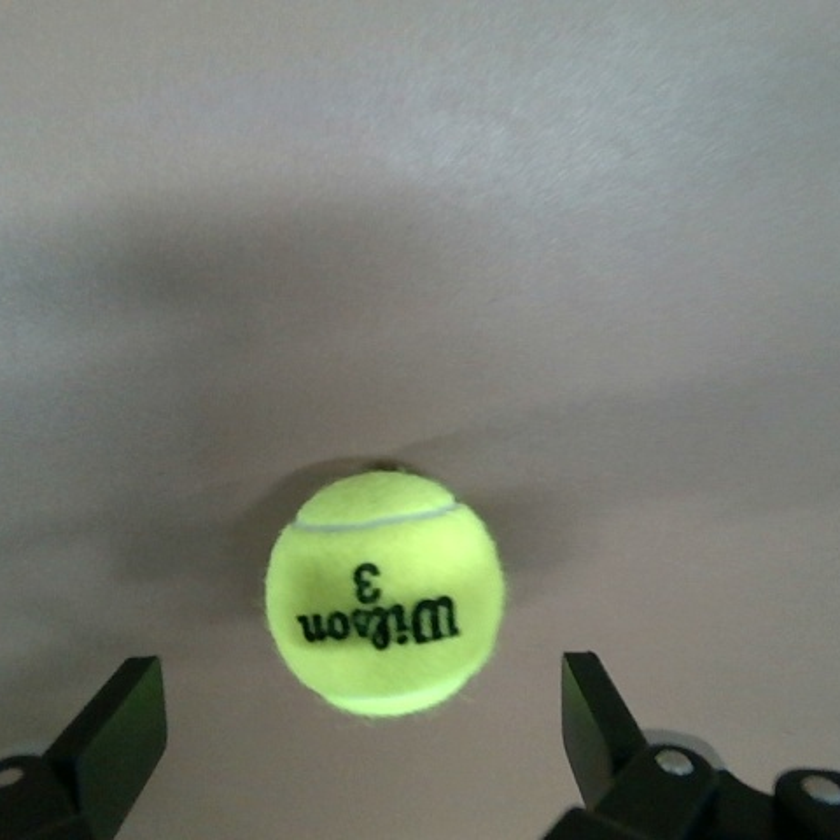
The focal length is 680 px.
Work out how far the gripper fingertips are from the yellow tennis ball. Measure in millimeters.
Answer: 20
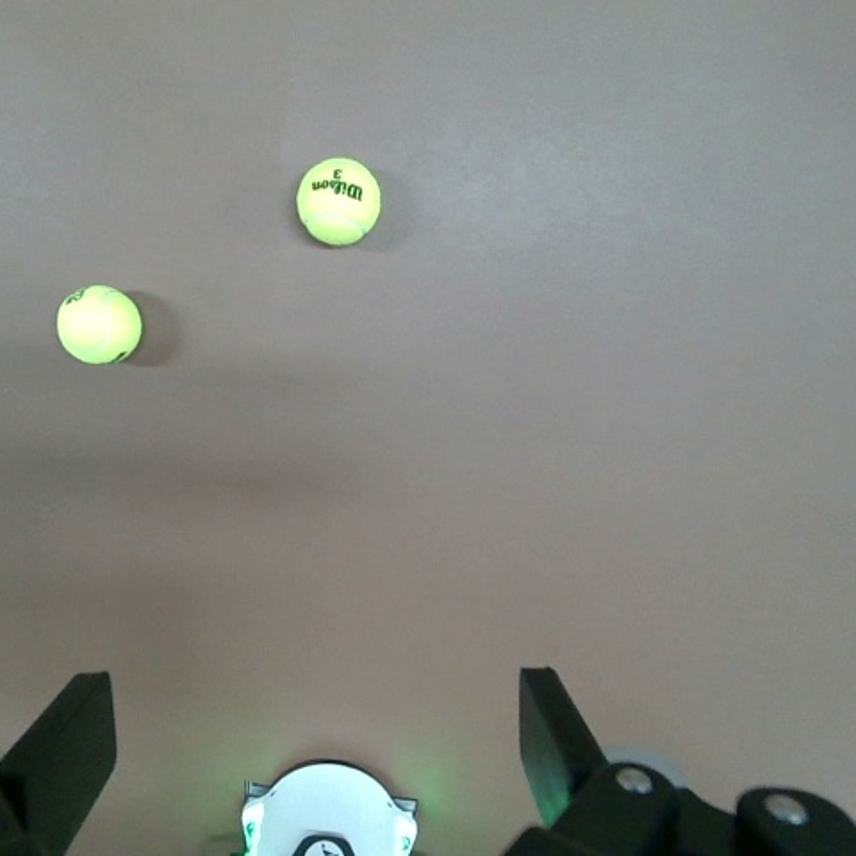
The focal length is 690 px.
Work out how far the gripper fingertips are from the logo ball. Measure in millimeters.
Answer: 448
